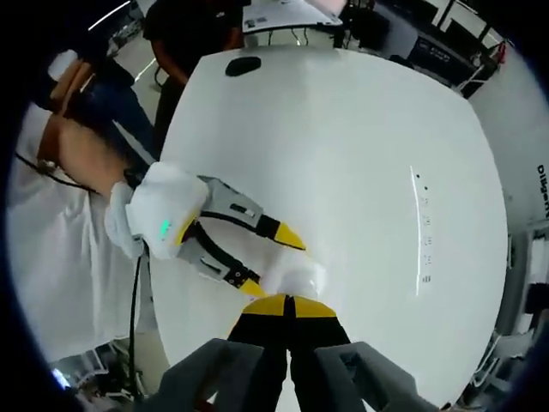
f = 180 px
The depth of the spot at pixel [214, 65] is 39 centimeters.
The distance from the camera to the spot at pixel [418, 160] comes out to 33 centimeters.
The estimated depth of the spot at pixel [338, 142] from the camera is 33 centimeters.
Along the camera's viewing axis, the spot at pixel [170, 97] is 58 centimeters out.
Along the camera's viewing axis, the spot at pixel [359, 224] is 31 centimeters out.
